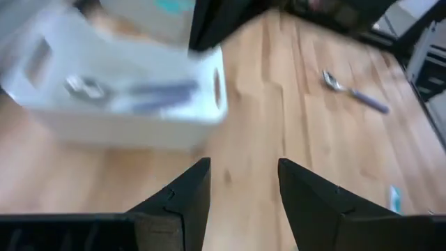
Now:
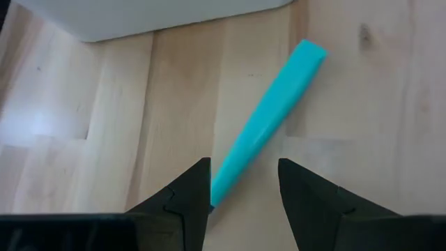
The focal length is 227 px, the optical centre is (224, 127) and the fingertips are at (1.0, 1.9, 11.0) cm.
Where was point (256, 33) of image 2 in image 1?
[171, 160]
